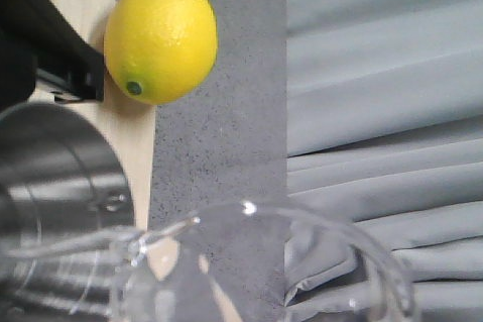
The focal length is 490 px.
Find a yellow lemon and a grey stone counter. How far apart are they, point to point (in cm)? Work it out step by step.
Yellow lemon: at (159, 39), depth ≈ 26.6 cm
Grey stone counter: at (226, 135), depth ≈ 50.1 cm
Offset in the image plane ≈ 2.3 cm
Depth offset = 50.1 − 26.6 = 23.5 cm
Total distance = √(offset in the image plane² + depth offset²) = √(2.3² + 23.5²) = 23.6 cm
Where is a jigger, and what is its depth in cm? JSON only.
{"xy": [34, 237], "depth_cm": 11.8}
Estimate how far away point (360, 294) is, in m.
0.110
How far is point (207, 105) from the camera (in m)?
0.467
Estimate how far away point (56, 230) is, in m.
0.120
